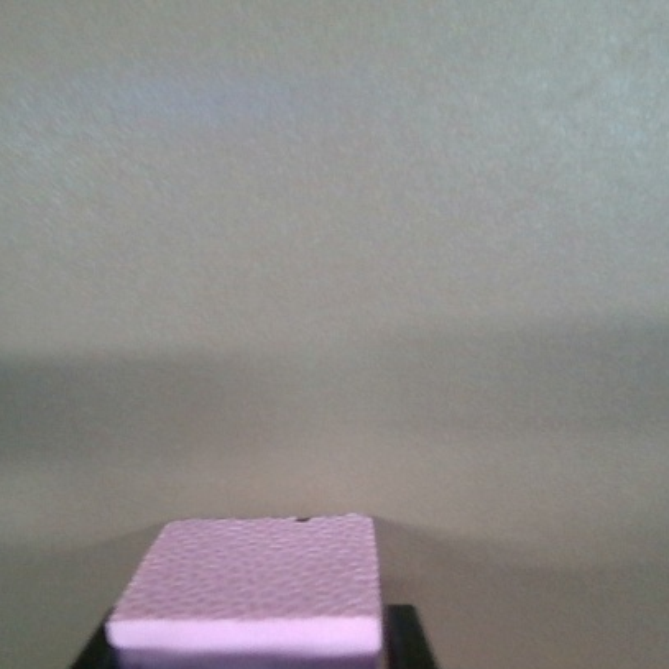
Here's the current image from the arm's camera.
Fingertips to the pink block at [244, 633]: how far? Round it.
About 4 centimeters
